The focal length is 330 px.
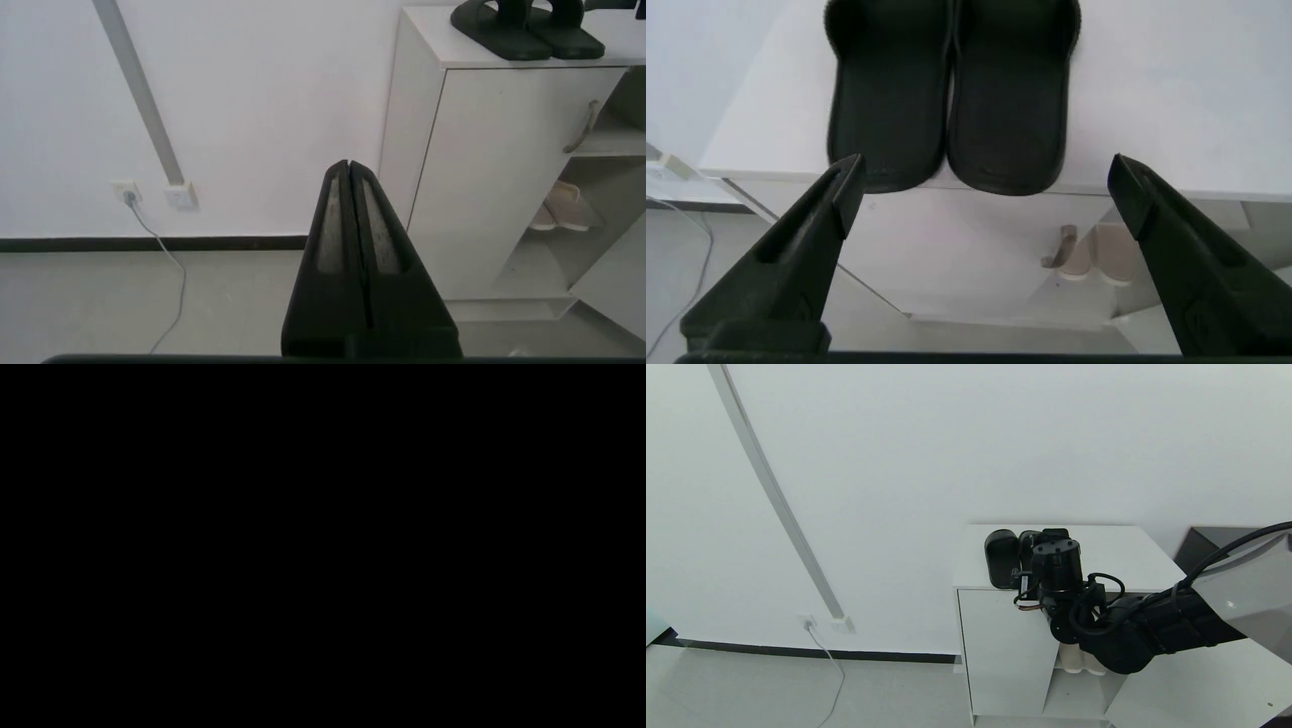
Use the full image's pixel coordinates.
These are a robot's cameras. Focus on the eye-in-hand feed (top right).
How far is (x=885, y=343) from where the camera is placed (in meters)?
0.78

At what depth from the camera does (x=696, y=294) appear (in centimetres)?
84.4
